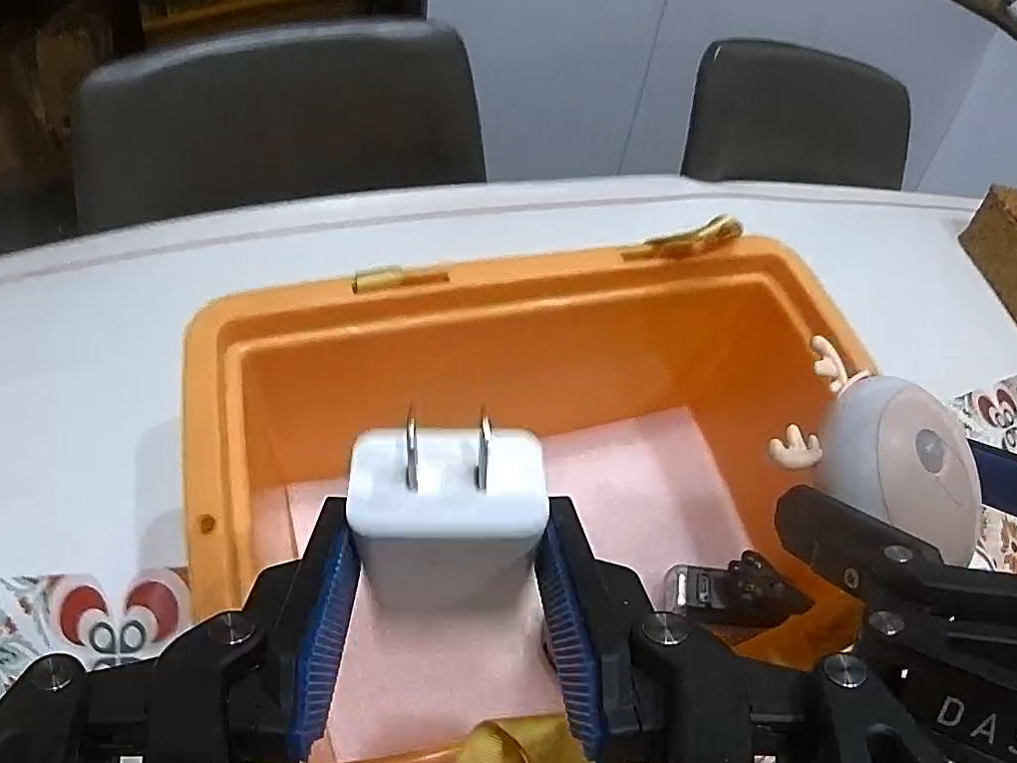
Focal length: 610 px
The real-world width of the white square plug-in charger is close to 0.035 metres.
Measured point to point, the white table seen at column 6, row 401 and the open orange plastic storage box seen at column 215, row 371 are 0.275 metres apart.
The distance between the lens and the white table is 0.360 metres.
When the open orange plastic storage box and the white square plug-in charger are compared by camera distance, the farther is the open orange plastic storage box.
